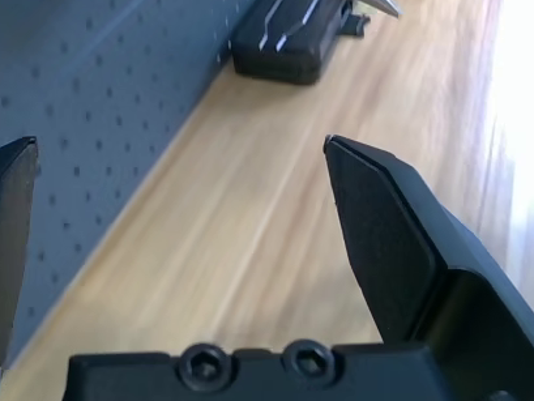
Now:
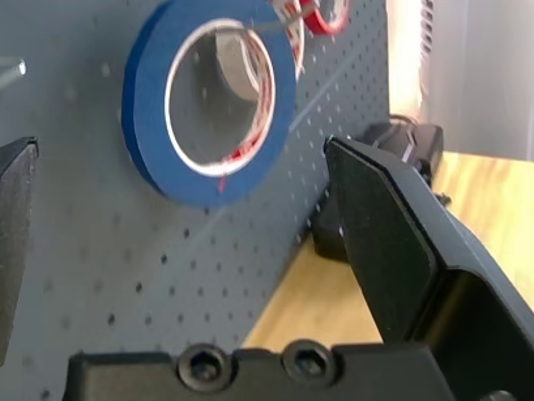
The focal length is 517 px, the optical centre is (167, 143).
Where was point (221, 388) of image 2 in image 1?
on the gripper
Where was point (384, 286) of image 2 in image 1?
on the gripper
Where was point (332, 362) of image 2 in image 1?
on the gripper
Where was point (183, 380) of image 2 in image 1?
on the gripper
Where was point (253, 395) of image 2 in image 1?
on the gripper
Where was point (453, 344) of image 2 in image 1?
on the gripper
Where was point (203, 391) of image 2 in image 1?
on the gripper
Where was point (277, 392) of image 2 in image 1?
on the gripper
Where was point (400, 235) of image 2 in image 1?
on the gripper
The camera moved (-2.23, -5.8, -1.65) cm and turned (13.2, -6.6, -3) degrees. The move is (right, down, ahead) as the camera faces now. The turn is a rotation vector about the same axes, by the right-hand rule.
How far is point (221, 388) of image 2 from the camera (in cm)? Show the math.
Match in image 1: it moves with the camera, so can't triangulate
Depth ≈ 5.9 cm
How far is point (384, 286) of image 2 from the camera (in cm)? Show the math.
Match in image 1: it moves with the camera, so can't triangulate
Depth ≈ 9.9 cm
